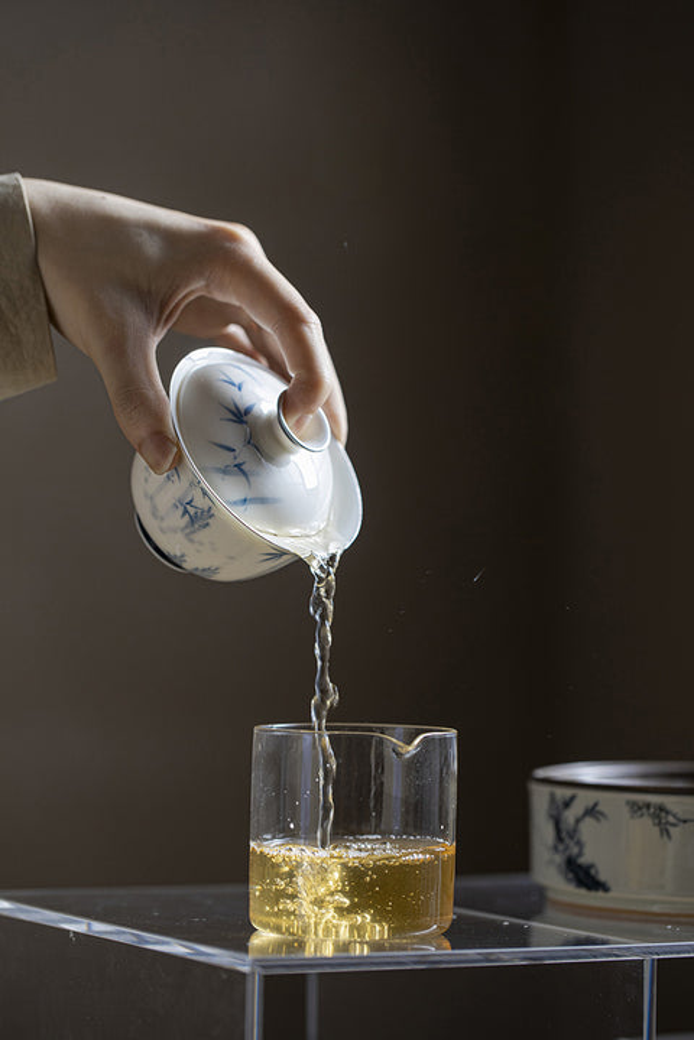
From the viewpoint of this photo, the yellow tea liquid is 76.0cm away.
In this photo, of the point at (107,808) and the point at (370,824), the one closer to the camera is the point at (370,824).
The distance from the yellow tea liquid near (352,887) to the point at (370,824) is 3.1cm.
